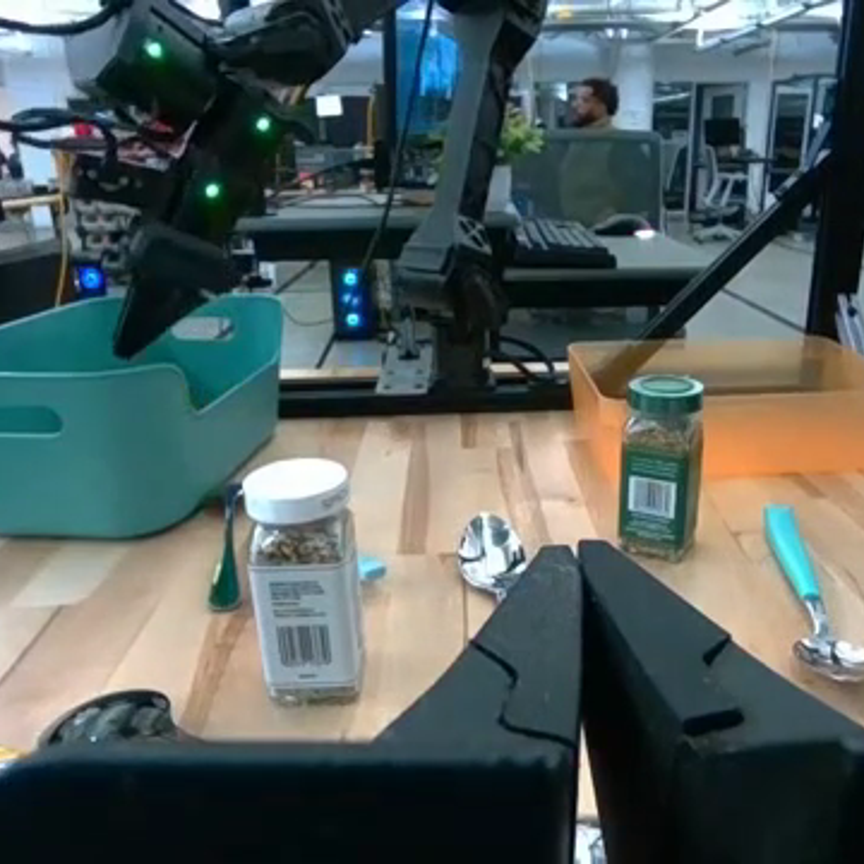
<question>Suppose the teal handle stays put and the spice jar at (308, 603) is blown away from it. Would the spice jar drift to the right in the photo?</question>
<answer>No</answer>
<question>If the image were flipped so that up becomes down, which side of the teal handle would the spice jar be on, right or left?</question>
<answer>Left</answer>
